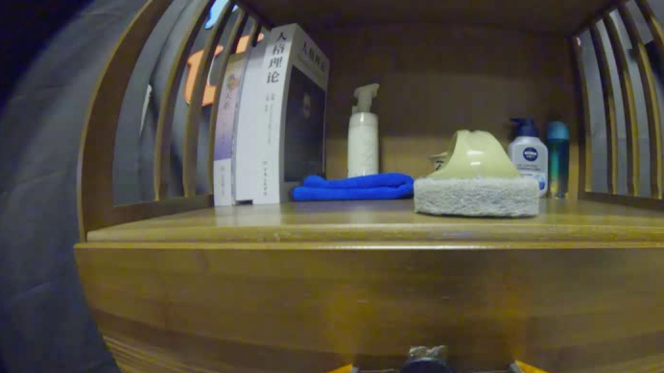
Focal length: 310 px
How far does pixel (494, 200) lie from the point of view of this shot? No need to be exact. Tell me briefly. Estimated at 0.14m.
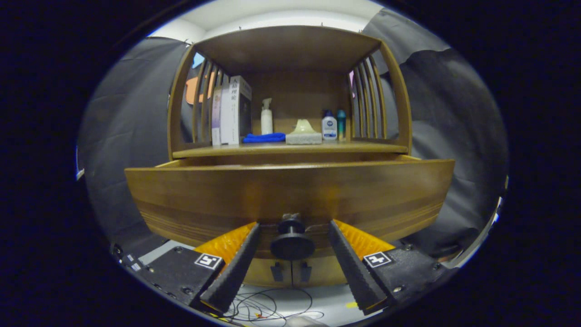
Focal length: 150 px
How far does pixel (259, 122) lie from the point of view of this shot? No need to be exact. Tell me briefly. Estimated at 0.57m.
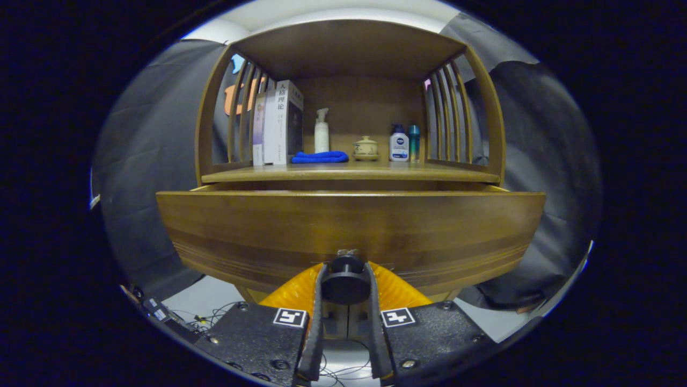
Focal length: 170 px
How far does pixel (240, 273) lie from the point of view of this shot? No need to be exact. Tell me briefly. Estimated at 0.15m.
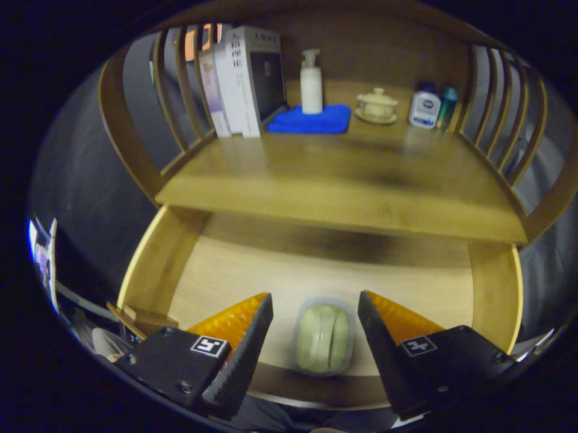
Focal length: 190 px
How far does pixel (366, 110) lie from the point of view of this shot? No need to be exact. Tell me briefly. Estimated at 0.30m.
